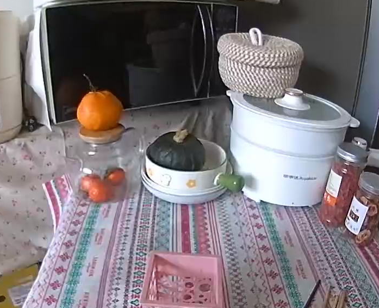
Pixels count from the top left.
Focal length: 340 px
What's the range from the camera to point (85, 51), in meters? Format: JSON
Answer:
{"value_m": 0.626}
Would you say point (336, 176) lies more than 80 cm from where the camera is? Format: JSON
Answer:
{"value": false}
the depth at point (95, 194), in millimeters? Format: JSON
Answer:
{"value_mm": 593}
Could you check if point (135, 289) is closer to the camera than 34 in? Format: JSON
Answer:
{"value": true}
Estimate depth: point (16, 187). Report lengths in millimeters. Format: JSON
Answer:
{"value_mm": 669}
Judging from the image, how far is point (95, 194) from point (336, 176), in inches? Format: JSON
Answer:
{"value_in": 17.0}
